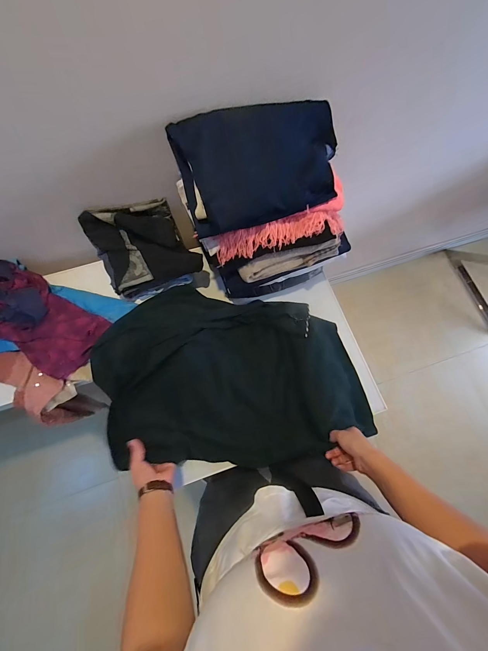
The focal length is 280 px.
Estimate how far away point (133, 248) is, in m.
0.634
